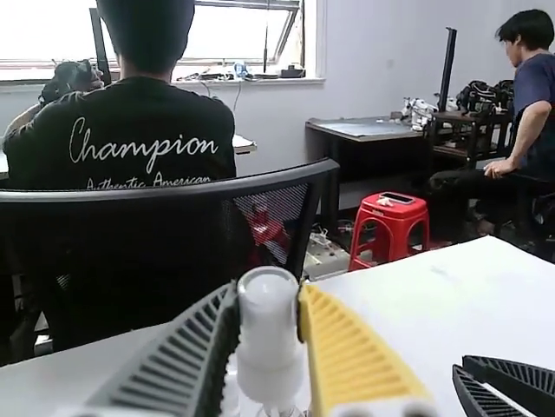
distance from camera to the spot at pixel (188, 347)?
1: 18.5 centimeters 2: 2.3 centimeters 3: 9.3 centimeters 4: 4.7 centimeters
3
Could you estimate how far the spot at pixel (328, 285) is from the camera?
1: 182.2 centimeters 2: 105.3 centimeters 3: 60.9 centimeters 4: 35.2 centimeters
3
In terms of distance to the camera, which is greater: the spot at pixel (78, 155) or the spot at pixel (254, 381)?
1: the spot at pixel (78, 155) 2: the spot at pixel (254, 381)
1
